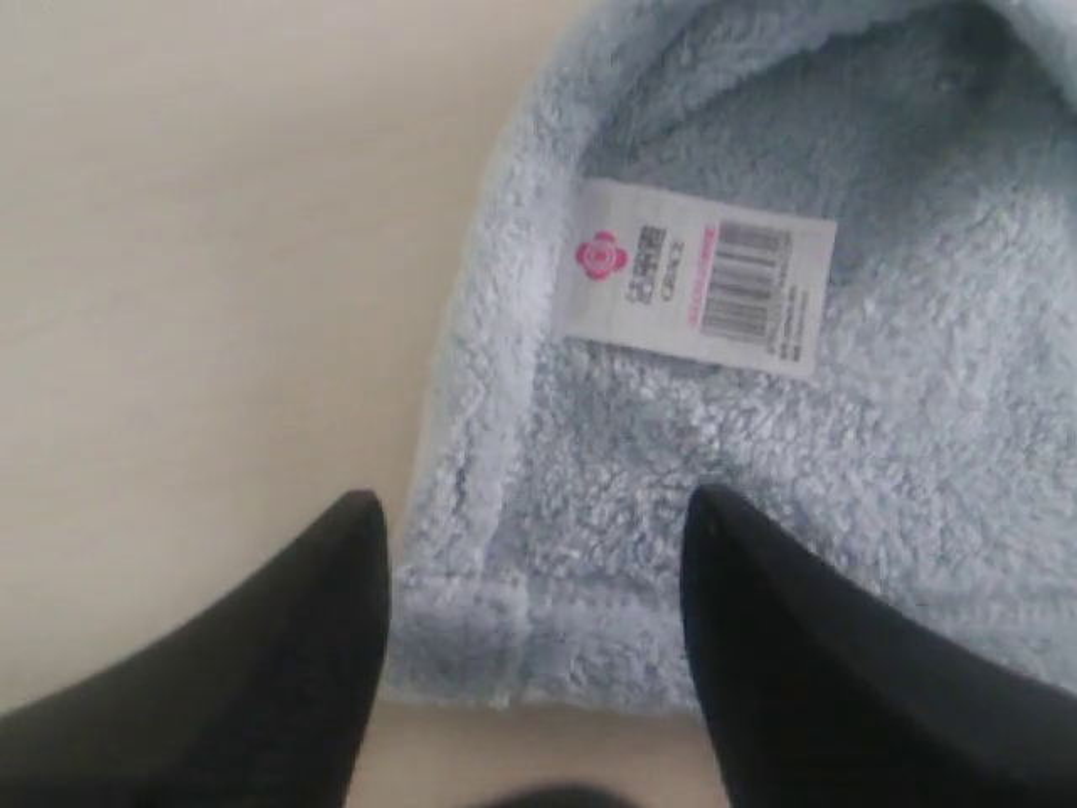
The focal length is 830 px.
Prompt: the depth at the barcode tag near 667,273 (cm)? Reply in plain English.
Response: Roughly 14.9 centimetres.

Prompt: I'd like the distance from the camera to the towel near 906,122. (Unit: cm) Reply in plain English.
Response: That's 16.1 centimetres.

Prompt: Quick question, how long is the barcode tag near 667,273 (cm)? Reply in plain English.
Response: 4.6 centimetres, roughly.

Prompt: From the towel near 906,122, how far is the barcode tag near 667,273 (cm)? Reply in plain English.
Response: Estimated: 5.8 centimetres.

